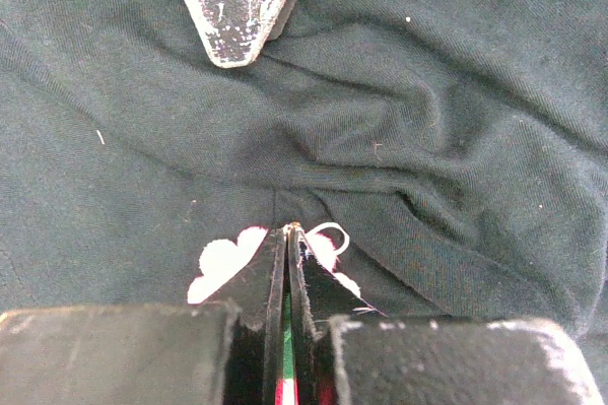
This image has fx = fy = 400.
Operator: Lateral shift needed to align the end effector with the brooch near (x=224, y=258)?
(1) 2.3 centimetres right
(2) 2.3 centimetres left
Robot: 2
